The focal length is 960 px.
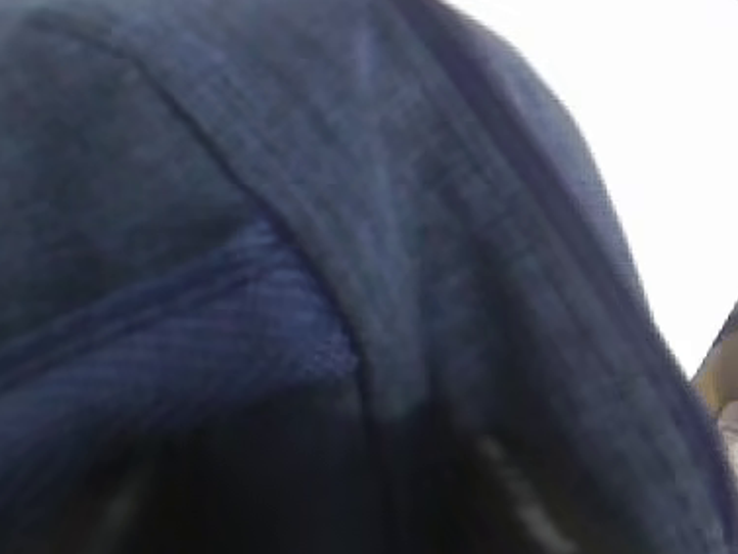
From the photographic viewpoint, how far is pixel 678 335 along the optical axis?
1.710 ft

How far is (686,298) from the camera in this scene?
529 mm

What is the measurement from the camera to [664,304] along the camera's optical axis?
0.517 m

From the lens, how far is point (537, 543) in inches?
3.30

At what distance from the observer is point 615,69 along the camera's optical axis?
1.701 ft

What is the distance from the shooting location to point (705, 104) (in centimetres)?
57.0

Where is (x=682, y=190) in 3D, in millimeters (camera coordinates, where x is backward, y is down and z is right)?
(-542, -47, 171)

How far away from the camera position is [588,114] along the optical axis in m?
0.499

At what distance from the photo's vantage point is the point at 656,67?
21.39 inches

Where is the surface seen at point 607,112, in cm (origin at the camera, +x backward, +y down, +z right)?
(-50.8, -8.5, 12.3)

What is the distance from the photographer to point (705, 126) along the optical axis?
56.6cm

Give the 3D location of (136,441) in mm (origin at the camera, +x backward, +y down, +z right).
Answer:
(-121, 21, -30)
